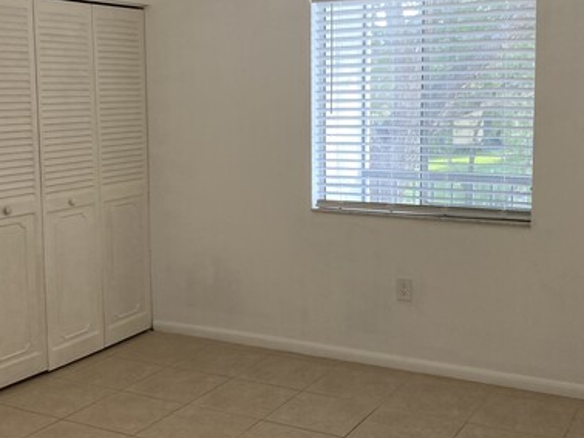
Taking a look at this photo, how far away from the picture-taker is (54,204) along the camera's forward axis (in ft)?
13.2

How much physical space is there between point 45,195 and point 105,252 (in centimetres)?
56

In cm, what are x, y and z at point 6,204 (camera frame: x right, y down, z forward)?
(-133, -7, 377)

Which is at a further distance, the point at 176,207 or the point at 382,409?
the point at 176,207

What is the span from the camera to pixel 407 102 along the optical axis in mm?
3934

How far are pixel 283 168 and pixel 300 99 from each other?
1.24ft

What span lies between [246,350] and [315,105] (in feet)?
4.50

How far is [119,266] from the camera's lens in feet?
14.8

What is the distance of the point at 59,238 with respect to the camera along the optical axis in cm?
408

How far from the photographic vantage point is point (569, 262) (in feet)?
12.0

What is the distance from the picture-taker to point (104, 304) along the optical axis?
4.41 meters

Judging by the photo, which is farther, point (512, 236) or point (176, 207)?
point (176, 207)

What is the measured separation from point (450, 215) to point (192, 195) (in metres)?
1.47

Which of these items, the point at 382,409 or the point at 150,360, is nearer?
the point at 382,409

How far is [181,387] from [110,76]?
169cm

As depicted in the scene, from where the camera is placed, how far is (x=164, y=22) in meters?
4.47

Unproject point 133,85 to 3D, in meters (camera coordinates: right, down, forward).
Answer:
(-0.88, -0.74, 4.48)

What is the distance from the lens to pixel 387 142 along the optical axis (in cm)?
402

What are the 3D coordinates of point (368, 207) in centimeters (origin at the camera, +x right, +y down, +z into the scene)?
(38, -6, 411)

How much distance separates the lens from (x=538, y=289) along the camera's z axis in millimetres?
3756

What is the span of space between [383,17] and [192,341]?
6.74 ft
